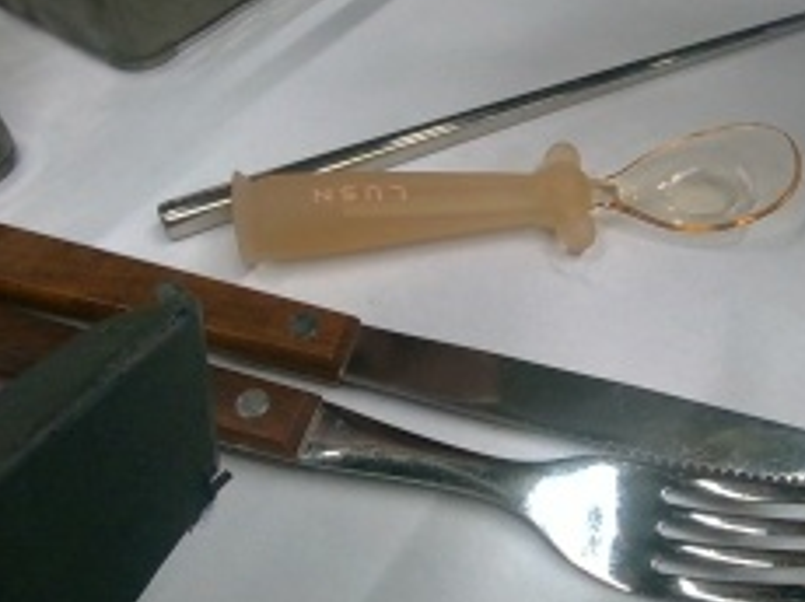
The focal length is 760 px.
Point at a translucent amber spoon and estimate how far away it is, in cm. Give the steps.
Position in the image: (715, 180)
Opposite edges: (236, 232), (800, 174)
Apparent size = sqrt((800 - 236)**2 + (232 - 174)**2) = 567 px
True size ~ 14.1 cm
Distance = focal length * true size / apparent size = 760 * 14.1 / 567 = 18.9 cm
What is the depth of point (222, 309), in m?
0.146
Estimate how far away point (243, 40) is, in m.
0.216
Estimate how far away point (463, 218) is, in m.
0.171
